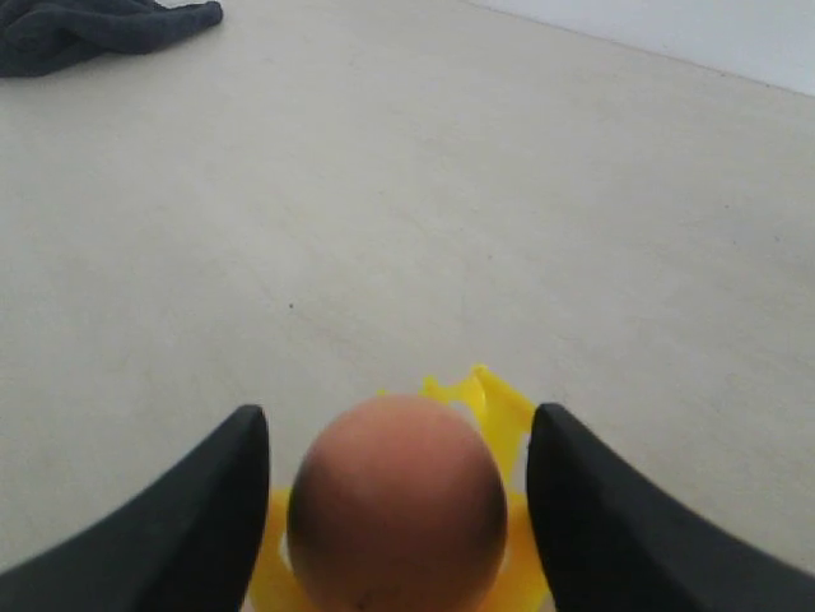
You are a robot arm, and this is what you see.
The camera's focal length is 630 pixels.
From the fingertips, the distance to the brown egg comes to 1.9 cm.
